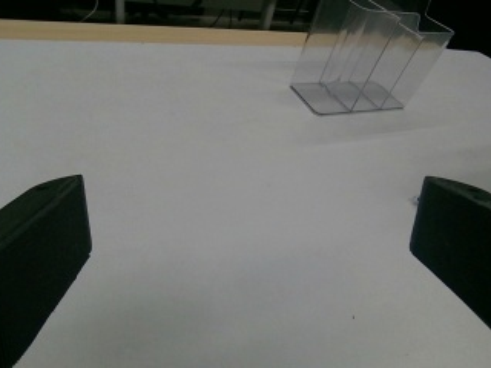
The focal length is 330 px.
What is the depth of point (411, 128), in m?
0.351
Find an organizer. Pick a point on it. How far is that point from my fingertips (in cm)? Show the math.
Where the fingertips would meet: pixel (258, 189), depth ≈ 11.2 cm
Organizer: pixel (373, 46), depth ≈ 29.2 cm
Ahead = object depth - fingertip depth = 29.2 - 11.2 = 18.0 cm
Right of the fingertips ≈ 11.8 cm
Down from the fingertips ≈ -12.3 cm
Straight-line distance = sqrt(ahead^2 + right^2 + down^2) = sqrt(18.0^2 + 11.8^2 + (-12.3)^2) = 24.8 cm
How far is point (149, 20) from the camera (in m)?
1.928
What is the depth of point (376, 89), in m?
0.337
